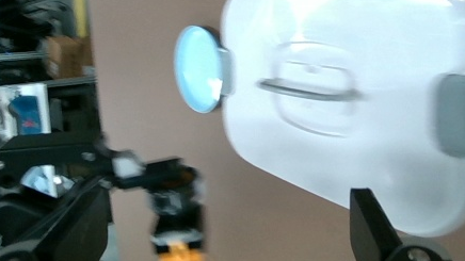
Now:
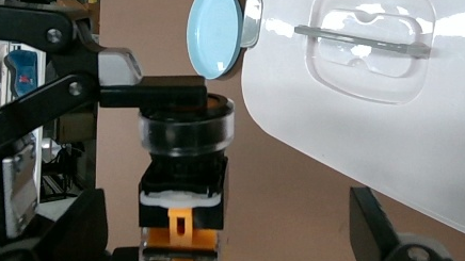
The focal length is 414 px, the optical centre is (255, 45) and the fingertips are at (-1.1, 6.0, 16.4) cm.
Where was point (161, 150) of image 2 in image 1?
[161, 209]
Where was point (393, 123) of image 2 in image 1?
[338, 150]
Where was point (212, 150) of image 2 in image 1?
[189, 204]
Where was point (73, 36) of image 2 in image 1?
[96, 153]
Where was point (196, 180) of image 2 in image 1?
[183, 223]
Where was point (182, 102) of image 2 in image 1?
[170, 180]
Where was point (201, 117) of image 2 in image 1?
[180, 186]
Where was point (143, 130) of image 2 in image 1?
[149, 200]
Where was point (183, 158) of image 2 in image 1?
[174, 211]
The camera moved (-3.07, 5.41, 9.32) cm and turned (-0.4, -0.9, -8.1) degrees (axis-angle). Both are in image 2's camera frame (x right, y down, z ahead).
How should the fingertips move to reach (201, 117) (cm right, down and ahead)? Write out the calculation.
Match in image 1: (180, 186)
Lens distortion: small
With the camera's turn undone = (180, 186) rotated by (0.4, 0.9, 8.1) degrees = (168, 171)
Disparity in y = 171 - 117 = 54 px
Pixels from centre = 171 - 45 = 126 px
Depth = (focal length · move down - pixels from centre · move ahead) / disparity = (414 · 5.41 - 126 · 9.32) / 54 = (2239.74 - 1174.32) / 54 = 1065.42 / 54 = 19.7 cm
Right of the camera = (x - centre x) · depth / focal length = (201 - 255) · 19.7 / 414 = -2.6 cm
Down from the camera = (y - centre y) · depth / focal length = (117 - 45) · 19.7 / 414 = 3.4 cm
Offset = (right, down, depth) - fingertips = (-2.6, 3.4, 19.7) - (-1.1, 6.0, 16.4) = (-1.5, -2.6, 3.3) cm
Would the fingertips close on that exact spot? no
